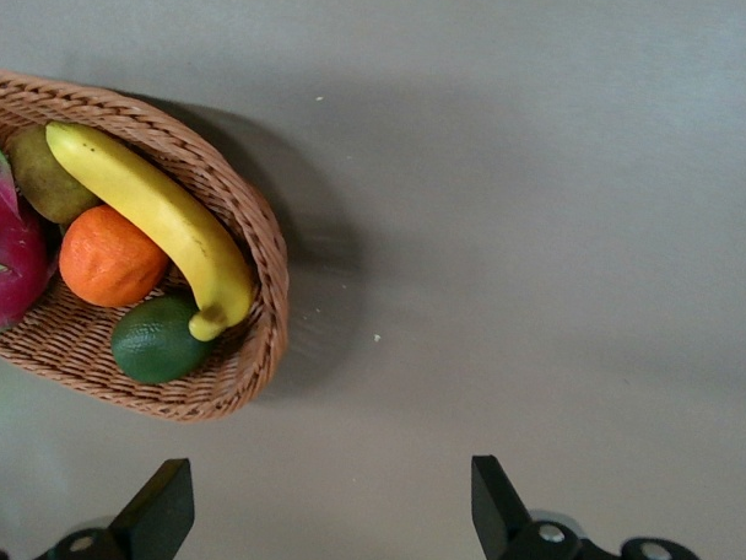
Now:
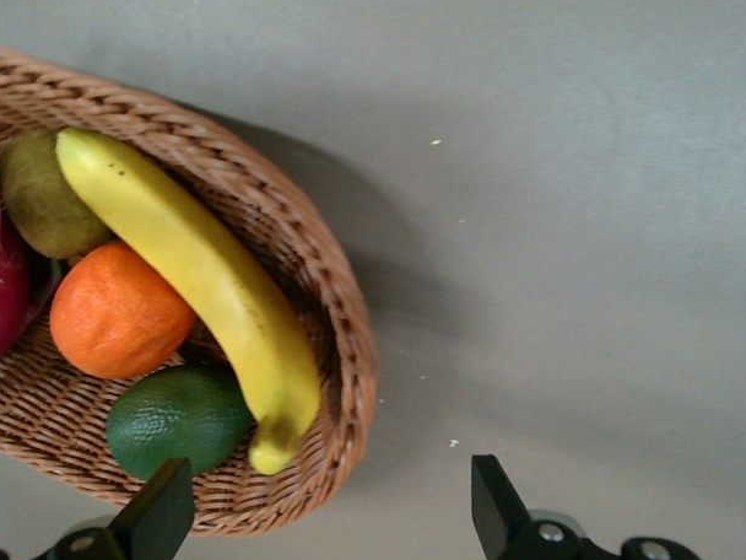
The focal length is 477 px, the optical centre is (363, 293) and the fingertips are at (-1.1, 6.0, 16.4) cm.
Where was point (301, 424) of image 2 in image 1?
[231, 312]
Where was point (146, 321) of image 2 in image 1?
[124, 257]
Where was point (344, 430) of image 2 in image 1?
[269, 320]
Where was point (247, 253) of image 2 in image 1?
[196, 202]
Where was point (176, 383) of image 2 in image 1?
[156, 306]
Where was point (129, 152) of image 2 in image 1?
[99, 135]
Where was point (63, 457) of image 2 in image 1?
[87, 377]
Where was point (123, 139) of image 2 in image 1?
[93, 126]
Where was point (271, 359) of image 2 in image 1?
[211, 271]
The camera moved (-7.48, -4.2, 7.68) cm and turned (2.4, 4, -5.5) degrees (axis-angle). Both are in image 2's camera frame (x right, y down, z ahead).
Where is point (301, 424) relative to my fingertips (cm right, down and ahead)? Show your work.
Same point in image 1: (231, 312)
Lens distortion: small
Without the rotation = (231, 312) rotated by (-2.4, -4, 5.5) degrees = (192, 318)
Disparity in x = 192 - 301 = -109 px
Pixels from centre = 192 - 363 = -171 px
Depth = (focal length × move right - pixels from centre × move ahead) / disparity = (477 × (-7.48) - (-171) × 7.68) / (-109) = (-3567.96 - (-1313.28)) / (-109) = -2254.68 / (-109) = 20.7 cm
Right of the camera = (x - centre x) × depth / focal length = (301 - 363) × 20.7 / 477 = -2.7 cm
Down from the camera = (y - centre y) × depth / focal length = (424 - 293) × 20.7 / 477 = 5.7 cm
Offset = (right, down, depth) - fingertips = (-2.7, 5.7, 20.7) - (-1.1, 6.0, 16.4) = (-1.6, -0.3, 4.3) cm
Would closing now pinch that exact spot? no
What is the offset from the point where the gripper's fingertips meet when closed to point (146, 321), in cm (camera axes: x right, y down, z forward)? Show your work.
Same point in image 1: (124, 257)
Lens distortion: small
Without the rotation = (124, 257) rotated by (-2.4, -4, 5.5) degrees = (86, 251)
Disparity in y = 251 - 321 = -70 px
Pixels from centre = 251 - 293 = -42 px
Depth = (focal length × move down - pixels from centre × move ahead) / disparity = (477 × (-4.2) - (-42) × 7.68) / (-70) = (-2003.4 - (-322.56)) / (-70) = -1680.84 / (-70) = 24.0 cm
Right of the camera = (x - centre x) × depth / focal length = (146 - 363) × 24.0 / 477 = -10.9 cm
Down from the camera = (y - centre y) × depth / focal length = (321 - 293) × 24.0 / 477 = 1.4 cm
Offset = (right, down, depth) - fingertips = (-10.9, 1.4, 24.0) - (-1.1, 6.0, 16.4) = (-9.8, -4.6, 7.6) cm
Would closing now pinch that exact spot? no
